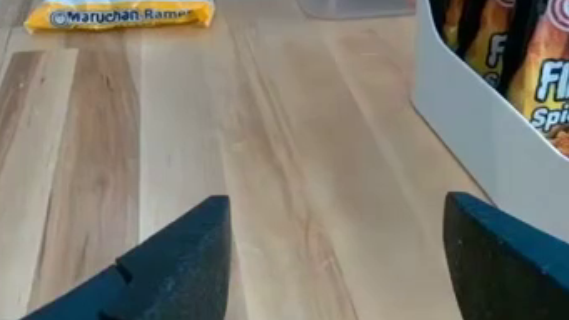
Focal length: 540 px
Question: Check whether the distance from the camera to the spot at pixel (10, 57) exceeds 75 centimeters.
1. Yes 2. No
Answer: 2

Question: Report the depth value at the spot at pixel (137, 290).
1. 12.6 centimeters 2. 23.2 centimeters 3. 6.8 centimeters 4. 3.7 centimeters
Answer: 3

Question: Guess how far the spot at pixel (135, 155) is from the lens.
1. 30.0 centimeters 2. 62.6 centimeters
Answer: 1

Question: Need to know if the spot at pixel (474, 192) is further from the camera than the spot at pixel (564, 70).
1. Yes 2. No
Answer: 1

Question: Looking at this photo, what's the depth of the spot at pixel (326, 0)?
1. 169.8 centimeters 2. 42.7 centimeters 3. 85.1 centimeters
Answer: 2

